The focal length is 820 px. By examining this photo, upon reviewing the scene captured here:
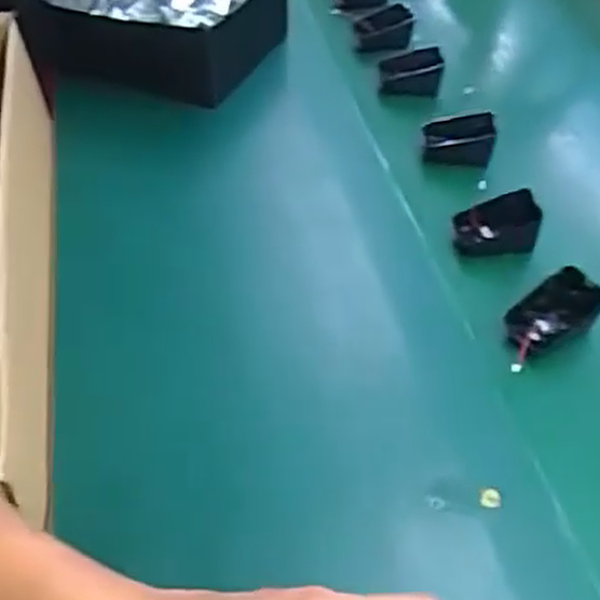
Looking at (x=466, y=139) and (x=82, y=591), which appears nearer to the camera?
(x=82, y=591)

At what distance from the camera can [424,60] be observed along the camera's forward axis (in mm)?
853

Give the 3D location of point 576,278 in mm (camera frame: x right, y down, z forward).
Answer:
(204, -16, 604)

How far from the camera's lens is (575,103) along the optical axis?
1158 millimetres

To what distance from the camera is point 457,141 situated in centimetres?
76.0

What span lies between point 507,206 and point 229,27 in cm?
32.8

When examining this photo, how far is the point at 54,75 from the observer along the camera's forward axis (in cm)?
83.5

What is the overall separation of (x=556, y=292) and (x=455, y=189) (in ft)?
0.52

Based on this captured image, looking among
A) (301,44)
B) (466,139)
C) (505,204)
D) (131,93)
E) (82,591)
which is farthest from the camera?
(301,44)

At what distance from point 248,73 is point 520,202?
32.7 centimetres

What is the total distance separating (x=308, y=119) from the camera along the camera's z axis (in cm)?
82.2

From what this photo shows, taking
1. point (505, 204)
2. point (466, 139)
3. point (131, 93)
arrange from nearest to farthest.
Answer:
point (505, 204)
point (466, 139)
point (131, 93)

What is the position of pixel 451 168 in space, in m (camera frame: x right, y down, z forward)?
(0.139, -0.120, 0.749)

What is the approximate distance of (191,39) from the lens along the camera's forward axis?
30.80 inches

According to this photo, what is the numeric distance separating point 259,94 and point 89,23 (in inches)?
7.17

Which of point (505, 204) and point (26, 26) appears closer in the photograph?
point (505, 204)

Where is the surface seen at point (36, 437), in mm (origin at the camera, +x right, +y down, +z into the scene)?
(-224, 117, 701)

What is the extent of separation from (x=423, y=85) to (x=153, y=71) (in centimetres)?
27.8

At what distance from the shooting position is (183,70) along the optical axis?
0.81 meters

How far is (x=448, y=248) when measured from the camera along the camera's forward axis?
2.260ft

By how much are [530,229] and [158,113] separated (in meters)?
0.38

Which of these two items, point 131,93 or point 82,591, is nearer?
point 82,591

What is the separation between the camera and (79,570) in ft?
1.09
